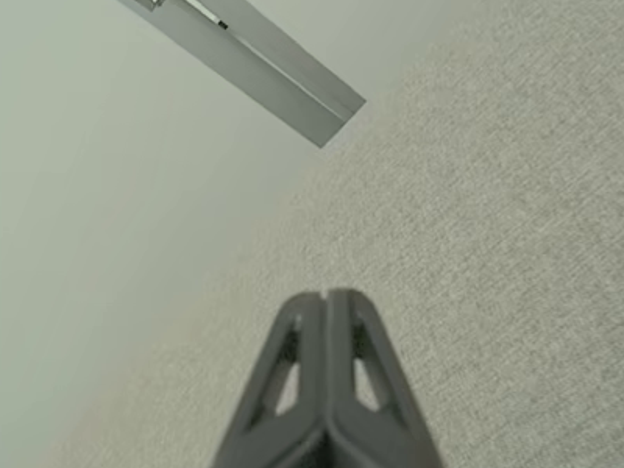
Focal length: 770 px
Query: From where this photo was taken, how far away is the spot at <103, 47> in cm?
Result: Roughly 76.8 cm.
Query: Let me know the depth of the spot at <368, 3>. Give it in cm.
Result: About 74.2 cm from the camera.
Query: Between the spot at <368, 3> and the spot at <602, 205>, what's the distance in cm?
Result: 54.2 cm
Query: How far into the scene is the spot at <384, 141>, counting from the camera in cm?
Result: Estimated at 40.3 cm.
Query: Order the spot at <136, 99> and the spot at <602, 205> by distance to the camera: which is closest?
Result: The spot at <602, 205>.
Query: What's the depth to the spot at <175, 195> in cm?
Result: It's roughly 86.8 cm from the lens.
